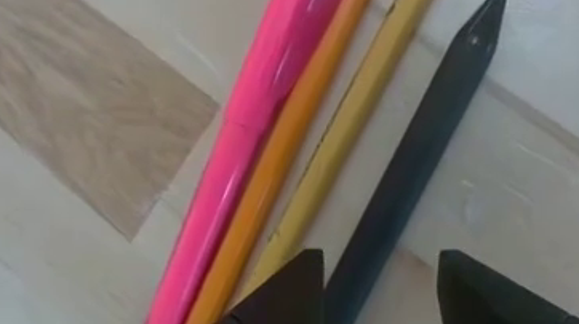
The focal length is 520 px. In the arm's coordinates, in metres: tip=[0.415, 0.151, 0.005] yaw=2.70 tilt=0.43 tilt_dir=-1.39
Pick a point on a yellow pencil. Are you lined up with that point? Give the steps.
Yellow pencil: pixel (389, 66)
Going straight down, the gripper lands at: (392, 256)
Offset right in the picture: about -0.001 m
Offset up in the picture: about 0.046 m
Picture right, in the arm's axes = (cos(yaw), sin(yaw)) = (cos(2.70), sin(2.70)) = (-0.904, 0.427)
Picture up, in the arm's axes = (-sin(yaw), cos(yaw)) = (-0.427, -0.904)
Move = offset right * picture right + offset up * picture up = -0.001 * (-0.904, 0.427) + 0.046 * (-0.427, -0.904) = (-0.019, -0.042) m
New position = tip + move = (0.415, 0.151) + (-0.019, -0.042) = (0.396, 0.109) m
Length of the move = sqrt((-0.019)^2 + (-0.042)^2) = 0.046 m
Lined up (within 0.02 m)? 0.046 >= 0.02, so no
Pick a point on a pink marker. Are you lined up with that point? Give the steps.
Pink marker: pixel (267, 114)
Going straight down, the gripper lands at: (392, 256)
Offset right in the picture: about -0.030 m
Offset up in the picture: about 0.036 m
Picture right, in the arm's axes = (cos(yaw), sin(yaw)) = (cos(2.70), sin(2.70)) = (-0.904, 0.427)
Picture up, in the arm's axes = (-sin(yaw), cos(yaw)) = (-0.427, -0.904)
Move = offset right * picture right + offset up * picture up = -0.030 * (-0.904, 0.427) + 0.036 * (-0.427, -0.904) = (0.012, -0.045) m
New position = tip + move = (0.415, 0.151) + (0.012, -0.045) = (0.427, 0.106) m
Length of the move = sqrt(0.012^2 + (-0.045)^2) = 0.047 m
Lined up (within 0.02 m)? 0.047 >= 0.02, so no
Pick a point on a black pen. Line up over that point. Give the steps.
Black pen: pixel (411, 177)
Going straight down, the gripper lands at: (392, 256)
Offset right in the picture: about 0.005 m
Offset up in the picture: about 0.019 m
Picture right, in the arm's axes = (cos(yaw), sin(yaw)) = (cos(2.70), sin(2.70)) = (-0.904, 0.427)
Picture up, in the arm's axes = (-sin(yaw), cos(yaw)) = (-0.427, -0.904)
Move = offset right * picture right + offset up * picture up = 0.005 * (-0.904, 0.427) + 0.019 * (-0.427, -0.904) = (-0.013, -0.015) m
New position = tip + move = (0.415, 0.151) + (-0.013, -0.015) = (0.402, 0.136) m
Length of the move = sqrt((-0.013)^2 + (-0.015)^2) = 0.01985 m
Lined up before the move (within 0.02 m)? 0.01985 < 0.02, so yes
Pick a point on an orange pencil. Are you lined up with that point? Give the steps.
Orange pencil: pixel (320, 66)
Going straight down, the gripper lands at: (392, 256)
Offset right in the picture: about -0.018 m
Offset up in the picture: about 0.047 m
Picture right, in the arm's axes = (cos(yaw), sin(yaw)) = (cos(2.70), sin(2.70)) = (-0.904, 0.427)
Picture up, in the arm's axes = (-sin(yaw), cos(yaw)) = (-0.427, -0.904)
Move = offset right * picture right + offset up * picture up = -0.018 * (-0.904, 0.427) + 0.047 * (-0.427, -0.904) = (-0.004, -0.050) m
New position = tip + move = (0.415, 0.151) + (-0.004, -0.050) = (0.411, 0.101) m
Length of the move = sqrt((-0.004)^2 + (-0.050)^2) = 0.050 m
Lined up (within 0.02 m)? 0.050 >= 0.02, so no
